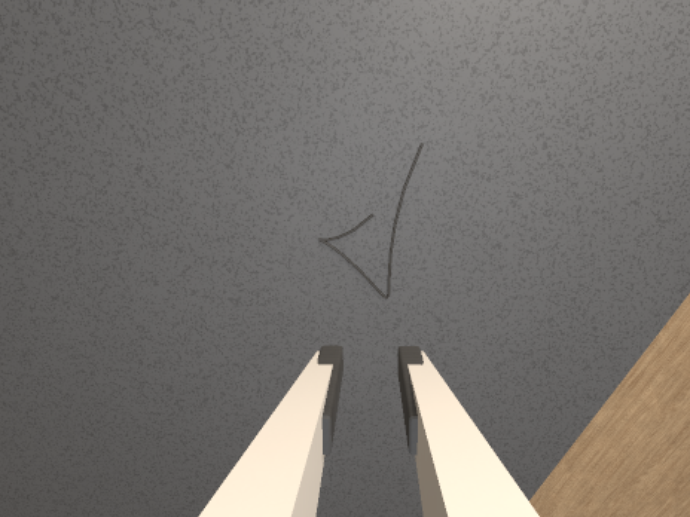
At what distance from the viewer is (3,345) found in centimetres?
52.6

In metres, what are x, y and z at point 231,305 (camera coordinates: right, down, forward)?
(-0.146, 0.059, 0.470)

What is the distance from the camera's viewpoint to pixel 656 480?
1496 millimetres

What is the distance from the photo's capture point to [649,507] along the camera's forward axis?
1557 millimetres

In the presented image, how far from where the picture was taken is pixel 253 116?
377 millimetres

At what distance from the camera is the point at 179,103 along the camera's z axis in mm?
380

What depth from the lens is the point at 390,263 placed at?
0.42 m

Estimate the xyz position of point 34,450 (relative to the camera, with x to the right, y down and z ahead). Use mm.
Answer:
(-475, 294, 599)

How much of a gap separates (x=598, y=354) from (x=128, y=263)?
627mm

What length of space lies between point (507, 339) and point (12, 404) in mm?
721

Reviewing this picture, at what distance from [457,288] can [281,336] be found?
24.1cm

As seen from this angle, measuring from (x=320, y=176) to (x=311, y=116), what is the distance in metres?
0.07

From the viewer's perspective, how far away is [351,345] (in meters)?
0.48

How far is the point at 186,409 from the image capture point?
1.781 ft

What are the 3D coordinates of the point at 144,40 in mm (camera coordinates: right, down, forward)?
(-207, -228, 359)

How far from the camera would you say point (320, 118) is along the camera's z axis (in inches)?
14.58
